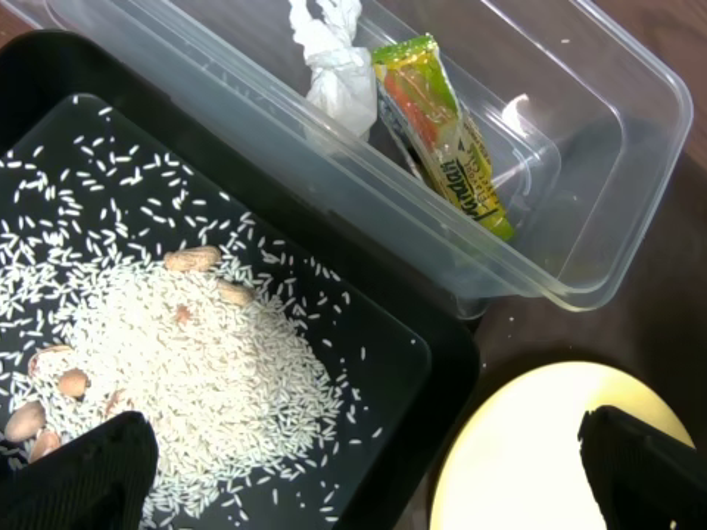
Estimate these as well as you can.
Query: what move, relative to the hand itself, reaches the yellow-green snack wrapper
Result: Right 1.7 inches, then up 0.9 inches, then forward 8.4 inches
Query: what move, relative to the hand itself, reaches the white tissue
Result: Left 0.4 inches, then up 1.7 inches, then forward 7.7 inches
